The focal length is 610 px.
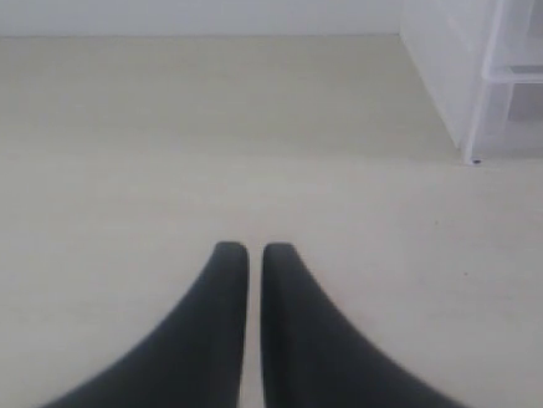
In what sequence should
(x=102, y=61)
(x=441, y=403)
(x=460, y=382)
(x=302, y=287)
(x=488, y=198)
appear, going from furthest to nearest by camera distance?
(x=102, y=61), (x=488, y=198), (x=460, y=382), (x=302, y=287), (x=441, y=403)

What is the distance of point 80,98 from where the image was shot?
22.42 inches

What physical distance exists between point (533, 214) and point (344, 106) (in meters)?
0.195

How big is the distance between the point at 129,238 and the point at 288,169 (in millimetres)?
134

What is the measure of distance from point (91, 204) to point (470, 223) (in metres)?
0.265

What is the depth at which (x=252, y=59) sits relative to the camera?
642 mm

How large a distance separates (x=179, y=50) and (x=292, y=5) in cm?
13.6

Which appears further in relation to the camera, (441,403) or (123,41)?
(123,41)

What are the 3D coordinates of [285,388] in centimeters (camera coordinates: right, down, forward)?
(0.2, 2.1, 7.1)

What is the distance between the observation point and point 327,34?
689 millimetres

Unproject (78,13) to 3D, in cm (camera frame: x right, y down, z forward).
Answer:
(-21.5, -21.2, 66.6)

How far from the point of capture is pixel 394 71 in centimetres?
61.4

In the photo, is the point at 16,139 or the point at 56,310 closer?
the point at 56,310

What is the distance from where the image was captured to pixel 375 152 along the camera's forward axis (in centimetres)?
49.4

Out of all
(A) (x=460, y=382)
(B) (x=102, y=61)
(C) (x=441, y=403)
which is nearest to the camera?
(C) (x=441, y=403)

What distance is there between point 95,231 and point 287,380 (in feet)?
1.191

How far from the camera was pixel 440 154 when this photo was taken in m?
0.490

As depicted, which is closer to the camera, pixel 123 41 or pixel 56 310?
pixel 56 310

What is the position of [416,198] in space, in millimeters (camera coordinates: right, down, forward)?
(105, -4, 443)

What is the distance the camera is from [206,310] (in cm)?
8.9

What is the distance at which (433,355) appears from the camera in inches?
13.15

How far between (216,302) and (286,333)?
0.042 feet

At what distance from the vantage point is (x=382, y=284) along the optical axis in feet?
1.230
